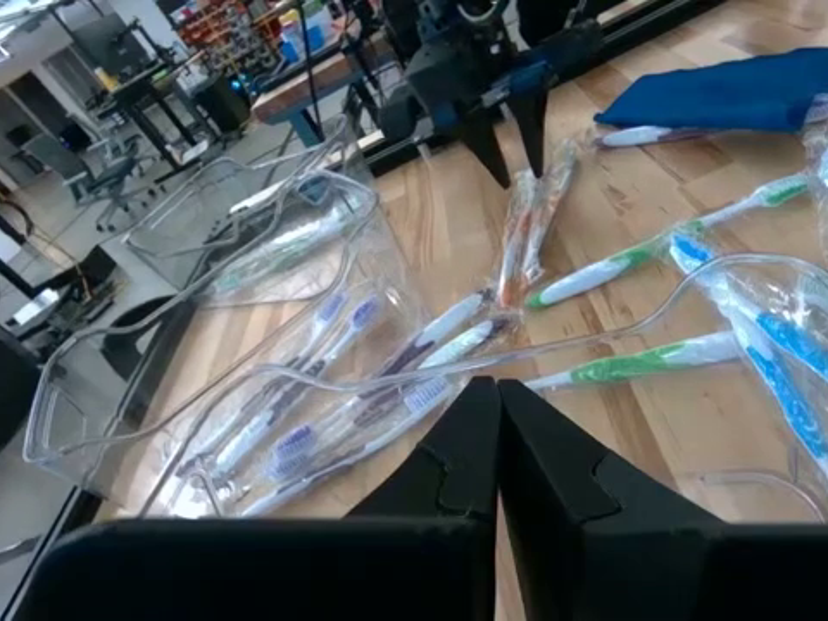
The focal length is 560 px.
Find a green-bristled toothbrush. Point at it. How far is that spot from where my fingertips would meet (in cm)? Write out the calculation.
Where the fingertips would meet: at (503, 412), depth ≈ 11.0 cm
Green-bristled toothbrush: at (771, 195), depth ≈ 34.8 cm
Ahead = object depth - fingertip depth = 34.8 - 11.0 = 23.8 cm
Right of the fingertips ≈ 19.1 cm
Down from the fingertips ≈ -9.4 cm
Distance = √(ahead² + right² + down²) = √(23.8² + 19.1² + (-9.4)²) = 31.9 cm
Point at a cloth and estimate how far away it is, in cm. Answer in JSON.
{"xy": [787, 80], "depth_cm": 43.7}
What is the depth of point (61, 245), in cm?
470.2
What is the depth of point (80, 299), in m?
4.09
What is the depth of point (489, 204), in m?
0.53
